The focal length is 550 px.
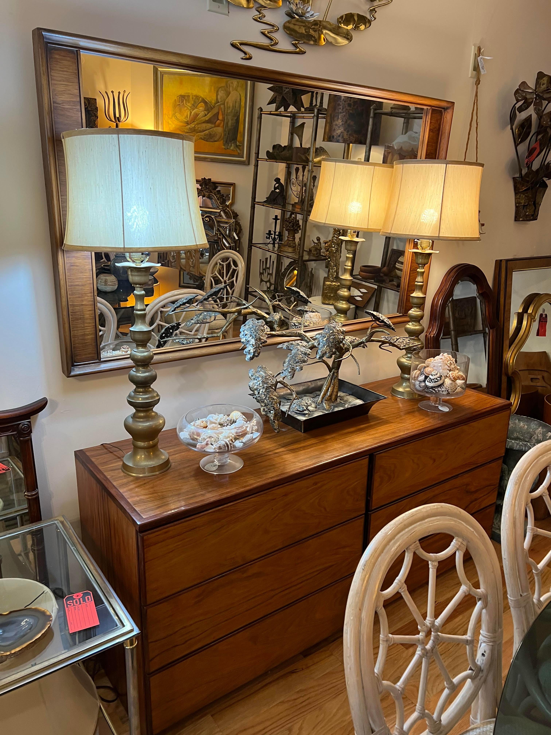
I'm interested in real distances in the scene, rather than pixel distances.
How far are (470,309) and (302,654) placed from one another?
1625mm

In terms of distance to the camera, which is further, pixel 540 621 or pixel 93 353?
pixel 93 353

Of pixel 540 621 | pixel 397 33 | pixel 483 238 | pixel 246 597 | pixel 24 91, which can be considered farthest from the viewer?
pixel 483 238

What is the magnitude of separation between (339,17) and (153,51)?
684 mm

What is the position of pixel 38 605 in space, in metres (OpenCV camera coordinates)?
(-0.52, 0.52, 1.19)

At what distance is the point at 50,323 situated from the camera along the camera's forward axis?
1433mm

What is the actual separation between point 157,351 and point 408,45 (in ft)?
4.57

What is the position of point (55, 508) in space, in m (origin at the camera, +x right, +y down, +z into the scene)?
(-0.63, 0.40, 1.58)

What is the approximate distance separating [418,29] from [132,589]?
2.02m

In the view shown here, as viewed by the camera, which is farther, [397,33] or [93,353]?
[397,33]

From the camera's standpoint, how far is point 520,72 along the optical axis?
238cm

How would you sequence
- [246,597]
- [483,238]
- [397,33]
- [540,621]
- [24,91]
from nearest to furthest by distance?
[540,621] → [24,91] → [246,597] → [397,33] → [483,238]

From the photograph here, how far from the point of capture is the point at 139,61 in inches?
53.5

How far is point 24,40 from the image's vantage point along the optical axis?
4.04 ft

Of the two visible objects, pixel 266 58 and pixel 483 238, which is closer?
pixel 266 58

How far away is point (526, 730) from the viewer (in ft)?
2.75

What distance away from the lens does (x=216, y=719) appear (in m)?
1.56

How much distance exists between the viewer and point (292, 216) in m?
1.79

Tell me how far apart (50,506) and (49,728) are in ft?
1.83

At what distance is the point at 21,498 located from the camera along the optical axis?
1.46m

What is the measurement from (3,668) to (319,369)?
4.42 feet

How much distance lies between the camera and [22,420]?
1.41 meters

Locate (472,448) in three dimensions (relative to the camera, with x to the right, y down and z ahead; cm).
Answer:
(72, 29, 200)
